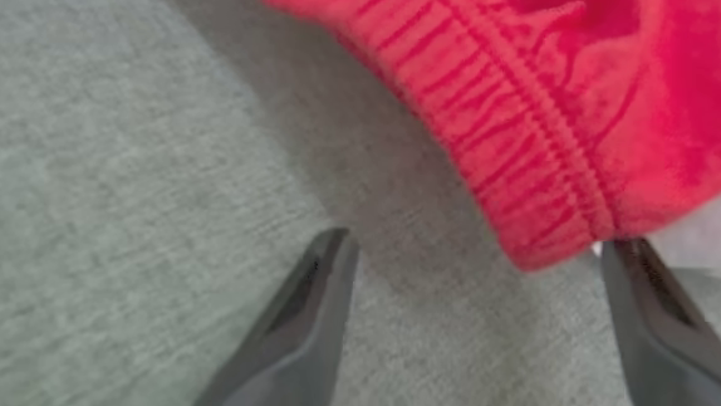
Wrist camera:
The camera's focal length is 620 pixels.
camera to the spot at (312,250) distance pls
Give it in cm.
10.1 cm
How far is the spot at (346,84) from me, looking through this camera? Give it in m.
0.133 m
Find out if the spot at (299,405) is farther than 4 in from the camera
No
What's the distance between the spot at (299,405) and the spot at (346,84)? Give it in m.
0.072 m
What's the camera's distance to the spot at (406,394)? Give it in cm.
10.7 cm
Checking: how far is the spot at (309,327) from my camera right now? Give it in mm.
85 mm
